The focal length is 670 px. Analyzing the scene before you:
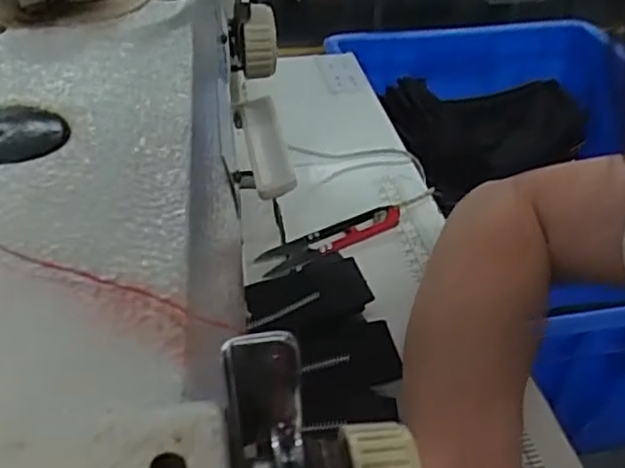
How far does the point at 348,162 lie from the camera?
52.0cm

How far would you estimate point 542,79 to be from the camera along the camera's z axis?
933mm

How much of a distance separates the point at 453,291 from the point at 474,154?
550 millimetres

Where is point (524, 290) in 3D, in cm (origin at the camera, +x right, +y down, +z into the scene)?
(11.1, 3.0, 34.8)

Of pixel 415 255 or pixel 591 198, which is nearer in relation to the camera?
pixel 591 198

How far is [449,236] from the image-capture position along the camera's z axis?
0.394 meters

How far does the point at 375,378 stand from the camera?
1.146 feet

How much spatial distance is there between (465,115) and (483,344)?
25.49 inches

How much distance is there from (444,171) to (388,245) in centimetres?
43.5

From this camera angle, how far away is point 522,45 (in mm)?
920

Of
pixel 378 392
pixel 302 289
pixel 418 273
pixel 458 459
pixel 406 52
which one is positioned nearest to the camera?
pixel 458 459

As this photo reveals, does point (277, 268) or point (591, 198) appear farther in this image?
point (277, 268)

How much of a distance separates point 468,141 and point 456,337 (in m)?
0.596

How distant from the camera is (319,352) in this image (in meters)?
0.356

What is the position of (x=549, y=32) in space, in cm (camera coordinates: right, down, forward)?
(32.4, -27.6, 91.5)

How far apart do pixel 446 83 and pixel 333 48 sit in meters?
0.176

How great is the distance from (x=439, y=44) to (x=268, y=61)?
0.580 m

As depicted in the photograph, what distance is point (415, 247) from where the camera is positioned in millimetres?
448

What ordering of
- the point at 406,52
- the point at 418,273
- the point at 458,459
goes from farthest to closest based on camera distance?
the point at 406,52 > the point at 418,273 > the point at 458,459

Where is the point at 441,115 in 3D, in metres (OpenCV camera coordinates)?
(0.176, -0.162, 0.914)

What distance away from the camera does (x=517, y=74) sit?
935mm

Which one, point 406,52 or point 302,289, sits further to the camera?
point 406,52

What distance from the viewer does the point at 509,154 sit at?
2.906 feet
